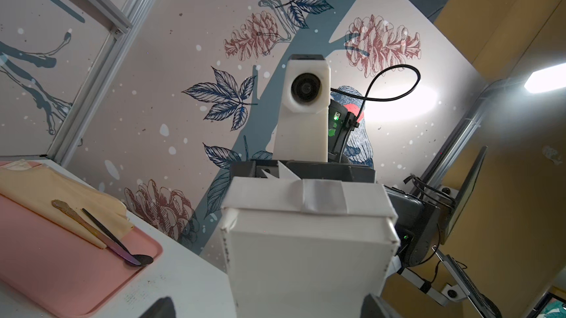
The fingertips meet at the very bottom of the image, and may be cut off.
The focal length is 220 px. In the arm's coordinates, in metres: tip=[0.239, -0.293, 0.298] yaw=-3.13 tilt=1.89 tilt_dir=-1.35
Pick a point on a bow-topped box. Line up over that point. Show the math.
Bow-topped box: pixel (308, 235)
Spot straight below the gripper: (267, 304)
Gap right in the picture ≈ -0.002 m
Gap up in the picture ≈ -0.005 m (measured in the arm's xy plane; from this camera angle, the point appears above the landing spot)
Picture right, in the arm's axes = (cos(yaw), sin(yaw)) = (cos(-3.13), sin(-3.13)) = (-1.000, -0.012)
Picture up, in the arm's axes = (-sin(yaw), cos(yaw)) = (0.012, -1.000)
Move = gap right × picture right + gap up × picture up = -0.002 × (-1.000, -0.012) + (-0.005) × (0.012, -1.000) = (0.002, 0.005) m
Target = tip + move = (0.239, -0.293) + (0.002, 0.005) = (0.241, -0.288) m
Distance to move = √(0.002² + 0.005²) = 0.005 m
Lined up already (within 0.02 m)? 0.005 < 0.02, so yes
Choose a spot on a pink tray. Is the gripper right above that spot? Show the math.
Pink tray: pixel (69, 276)
Spot straight below the gripper: (267, 304)
Gap right in the picture ≈ -0.217 m
Gap up in the picture ≈ 0.265 m
Picture right, in the arm's axes = (cos(yaw), sin(yaw)) = (cos(-3.13), sin(-3.13)) = (-1.000, -0.012)
Picture up, in the arm's axes = (-sin(yaw), cos(yaw)) = (0.012, -1.000)
Move = gap right × picture right + gap up × picture up = -0.217 × (-1.000, -0.012) + 0.265 × (0.012, -1.000) = (0.220, -0.262) m
Target = tip + move = (0.239, -0.293) + (0.220, -0.262) = (0.459, -0.555) m
Distance to move = √(0.220² + (-0.262)²) = 0.342 m
Lined up (within 0.02 m)? 0.342 ≥ 0.02, so no
